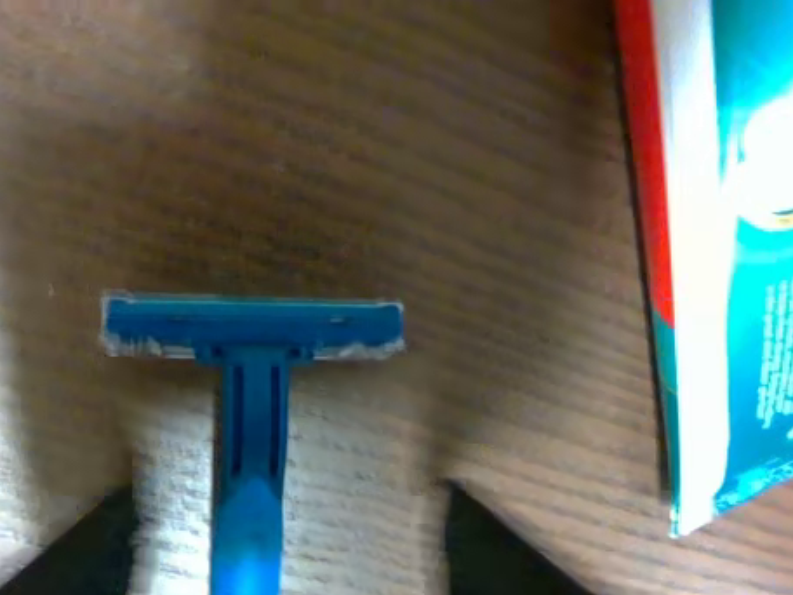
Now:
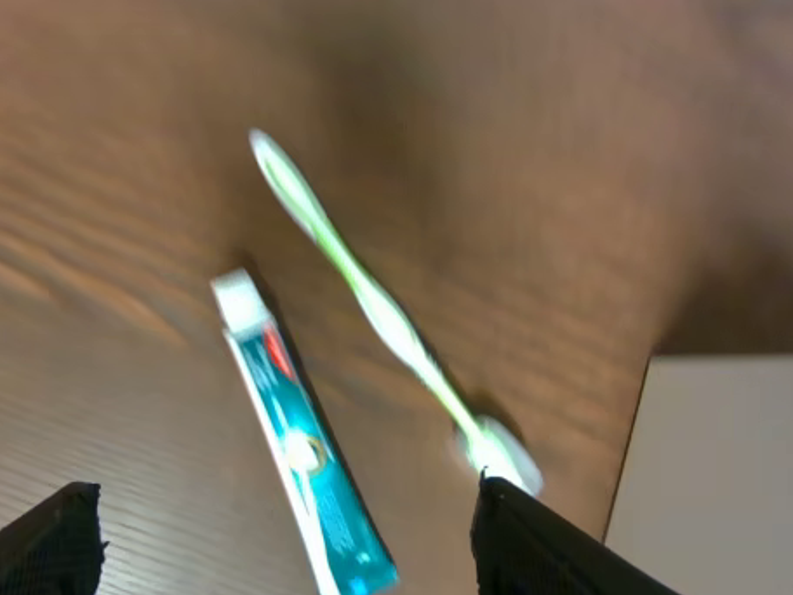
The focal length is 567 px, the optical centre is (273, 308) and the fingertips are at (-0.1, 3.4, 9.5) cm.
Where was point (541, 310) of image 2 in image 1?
out of view
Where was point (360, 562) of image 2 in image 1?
[789, 440]
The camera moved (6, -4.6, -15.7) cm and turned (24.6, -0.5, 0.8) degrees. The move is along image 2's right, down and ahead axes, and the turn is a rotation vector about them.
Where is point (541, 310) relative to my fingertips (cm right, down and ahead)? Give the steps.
In image 1: out of view, so can't triangulate
Depth by eye ≈ 26.3 cm
Right of the camera = (x − centre x) × depth ÷ focal length = (541 − 273) × 26.3 ÷ 567 = 12.4 cm
Down from the camera = (y − centre y) × depth ÷ focal length = (310 − 308) × 26.3 ÷ 567 = 0.1 cm
From the fingertips = (right, down, depth) − fingertips = (12.4, 0.1, 26.3) − (-0.1, 3.4, 9.5) = (12.5, -3.3, 16.8) cm
Is that point where the fingertips would close? no
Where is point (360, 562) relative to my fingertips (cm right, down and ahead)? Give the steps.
In image 1: (789, 440)
Lens distortion: small
Without the rotation = (789, 440) rotated by (-24.6, 0.5, -0.8) degrees = (922, 739)
Parallax in x = 922 − 360 = 562 px
Pixels from centre = 922 − 273 = 649 px
Depth = (focal length × move right − pixels from centre × move ahead) ÷ parallax = (567 × 6 − 649 × (-15.7)) ÷ 562 = (3402 − (-10189.3)) ÷ 562 = 13591.3 ÷ 562 = 24.2 cm
Right of the camera = (x − centre x) × depth ÷ focal length = (360 − 273) × 24.2 ÷ 567 = 3.7 cm
Down from the camera = (y − centre y) × depth ÷ focal length = (562 − 308) × 24.2 ÷ 567 = 10.8 cm
From the fingertips = (right, down, depth) − fingertips = (3.7, 10.8, 24.2) − (-0.1, 3.4, 9.5) = (3.8, 7.4, 14.7) cm
Is that point where the fingertips would close? no
